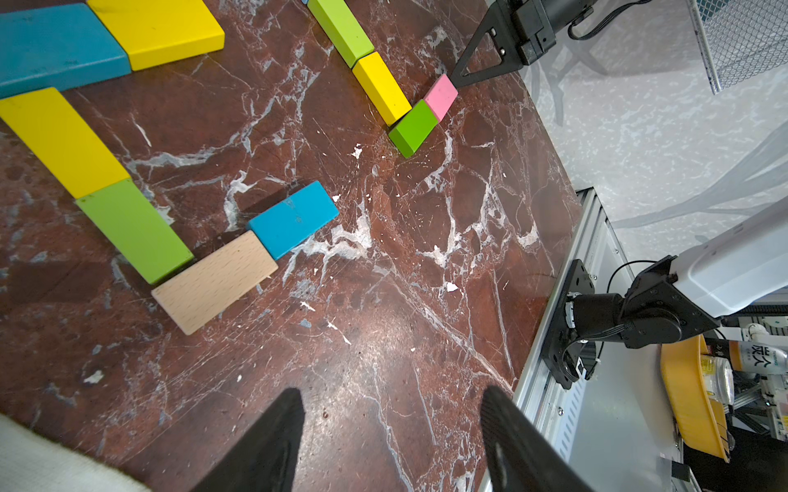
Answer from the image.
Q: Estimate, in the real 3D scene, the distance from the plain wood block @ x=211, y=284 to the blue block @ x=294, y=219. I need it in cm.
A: 6.3
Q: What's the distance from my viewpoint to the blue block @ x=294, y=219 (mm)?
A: 195
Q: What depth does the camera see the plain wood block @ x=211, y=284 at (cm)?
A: 16.0
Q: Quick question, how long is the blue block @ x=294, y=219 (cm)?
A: 5.8
